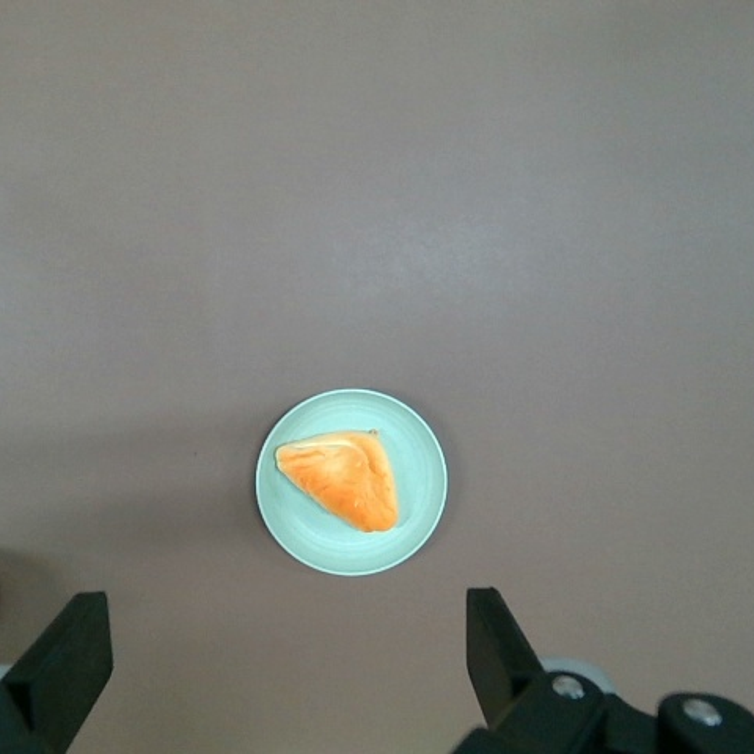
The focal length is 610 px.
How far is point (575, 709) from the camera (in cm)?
8.9
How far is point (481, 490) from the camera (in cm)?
65.7
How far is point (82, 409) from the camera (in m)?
0.647
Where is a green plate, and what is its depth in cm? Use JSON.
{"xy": [305, 530], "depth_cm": 65.0}
